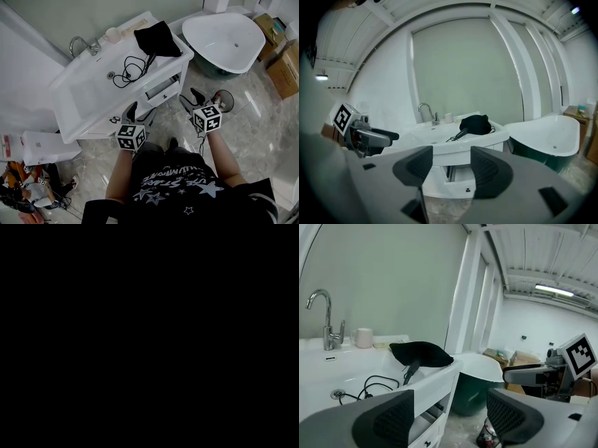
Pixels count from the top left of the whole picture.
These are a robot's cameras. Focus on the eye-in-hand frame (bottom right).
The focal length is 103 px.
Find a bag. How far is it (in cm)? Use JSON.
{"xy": [421, 352], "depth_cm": 46.6}
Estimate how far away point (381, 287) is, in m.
0.612
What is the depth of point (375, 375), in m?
0.441
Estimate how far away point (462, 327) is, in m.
1.468
